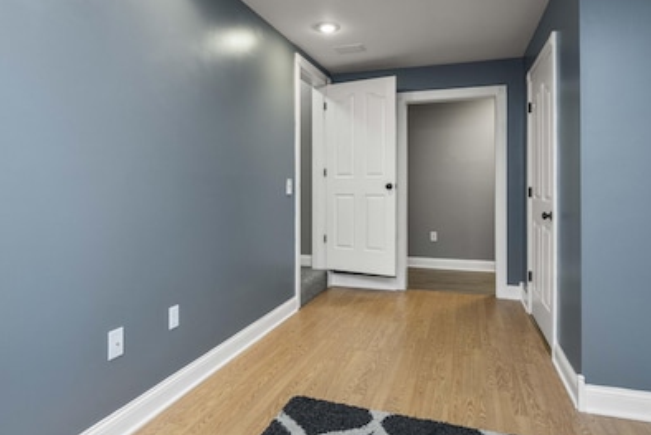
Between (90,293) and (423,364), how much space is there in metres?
1.87

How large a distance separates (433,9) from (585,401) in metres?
2.48

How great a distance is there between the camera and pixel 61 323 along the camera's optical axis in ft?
5.24

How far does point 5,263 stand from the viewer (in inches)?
54.9

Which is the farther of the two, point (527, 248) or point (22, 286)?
point (527, 248)

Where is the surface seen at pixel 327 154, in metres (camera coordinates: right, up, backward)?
(0.03, 0.67, -4.39)

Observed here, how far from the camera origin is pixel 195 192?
7.65 feet

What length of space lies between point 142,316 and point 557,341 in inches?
91.2

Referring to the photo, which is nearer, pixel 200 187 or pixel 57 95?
pixel 57 95

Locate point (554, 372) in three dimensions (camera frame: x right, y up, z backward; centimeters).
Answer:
(132, -89, -250)

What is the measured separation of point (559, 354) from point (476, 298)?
162 cm

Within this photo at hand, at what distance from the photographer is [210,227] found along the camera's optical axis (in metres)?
2.47

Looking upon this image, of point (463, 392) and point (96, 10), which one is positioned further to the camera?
point (463, 392)

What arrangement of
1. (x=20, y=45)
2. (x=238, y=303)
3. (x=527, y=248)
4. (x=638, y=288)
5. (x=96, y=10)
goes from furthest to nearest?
(x=527, y=248) > (x=238, y=303) > (x=638, y=288) > (x=96, y=10) > (x=20, y=45)

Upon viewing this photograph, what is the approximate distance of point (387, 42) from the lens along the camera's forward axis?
351 cm

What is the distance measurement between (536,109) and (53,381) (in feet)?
10.9

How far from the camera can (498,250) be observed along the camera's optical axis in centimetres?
411

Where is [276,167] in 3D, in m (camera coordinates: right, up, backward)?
(-0.37, 0.39, -3.24)

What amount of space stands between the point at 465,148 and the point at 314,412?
4.34m

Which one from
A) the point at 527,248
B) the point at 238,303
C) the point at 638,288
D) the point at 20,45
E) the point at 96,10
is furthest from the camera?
the point at 527,248

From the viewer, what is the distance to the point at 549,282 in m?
2.79

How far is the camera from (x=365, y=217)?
422 centimetres

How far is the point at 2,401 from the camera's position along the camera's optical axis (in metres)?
1.41
